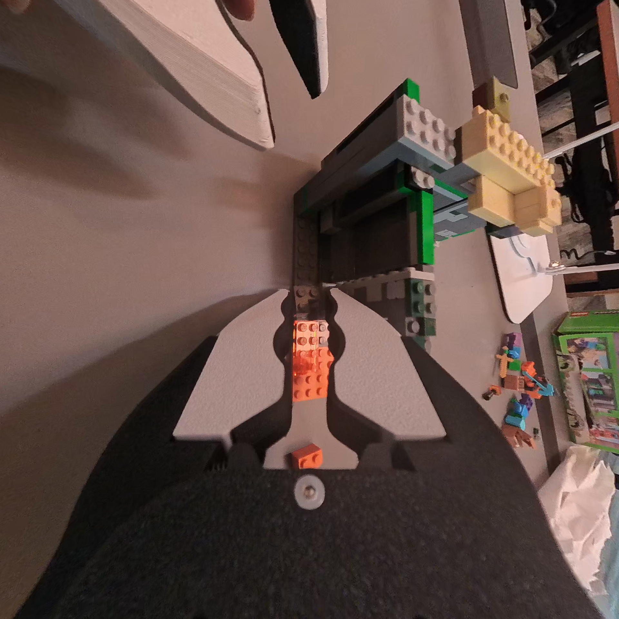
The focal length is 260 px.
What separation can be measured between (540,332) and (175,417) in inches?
18.55

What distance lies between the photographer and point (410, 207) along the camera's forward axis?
0.12 m

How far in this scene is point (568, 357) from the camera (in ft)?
1.24

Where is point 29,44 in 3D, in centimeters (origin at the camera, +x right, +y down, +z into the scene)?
(-11.2, -10.6, 10.4)

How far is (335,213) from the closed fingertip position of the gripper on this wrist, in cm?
5.0

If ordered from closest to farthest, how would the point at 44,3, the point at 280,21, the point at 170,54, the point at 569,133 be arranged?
the point at 170,54
the point at 280,21
the point at 44,3
the point at 569,133

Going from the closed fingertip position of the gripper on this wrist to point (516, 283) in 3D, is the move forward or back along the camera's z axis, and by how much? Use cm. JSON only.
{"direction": "forward", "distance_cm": 18.0}

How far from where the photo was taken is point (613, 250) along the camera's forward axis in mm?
1107

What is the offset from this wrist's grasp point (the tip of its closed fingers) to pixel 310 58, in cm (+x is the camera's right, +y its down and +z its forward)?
(0.0, -7.5, -5.7)

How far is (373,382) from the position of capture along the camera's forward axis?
76 mm

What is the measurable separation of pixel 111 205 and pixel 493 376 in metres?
0.36

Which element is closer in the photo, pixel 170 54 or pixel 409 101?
pixel 170 54

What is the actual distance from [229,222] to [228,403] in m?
0.11

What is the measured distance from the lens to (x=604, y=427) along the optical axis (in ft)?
1.23

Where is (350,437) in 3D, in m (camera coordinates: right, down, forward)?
(0.011, 0.036, 0.072)

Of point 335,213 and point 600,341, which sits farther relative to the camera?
point 600,341

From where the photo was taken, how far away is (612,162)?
1180mm

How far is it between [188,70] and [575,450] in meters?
0.61

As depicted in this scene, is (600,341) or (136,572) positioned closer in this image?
(136,572)

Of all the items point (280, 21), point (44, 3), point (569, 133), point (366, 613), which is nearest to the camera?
point (366, 613)

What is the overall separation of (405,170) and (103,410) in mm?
164

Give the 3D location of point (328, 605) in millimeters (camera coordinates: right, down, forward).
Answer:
(3, 43, 37)

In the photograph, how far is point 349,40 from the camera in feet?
0.65

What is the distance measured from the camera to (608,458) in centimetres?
269.5

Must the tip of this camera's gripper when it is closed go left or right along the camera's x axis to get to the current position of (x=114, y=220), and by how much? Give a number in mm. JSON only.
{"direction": "left", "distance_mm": 87}

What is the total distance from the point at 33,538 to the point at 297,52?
0.657 feet

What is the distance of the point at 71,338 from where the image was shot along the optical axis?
0.349ft
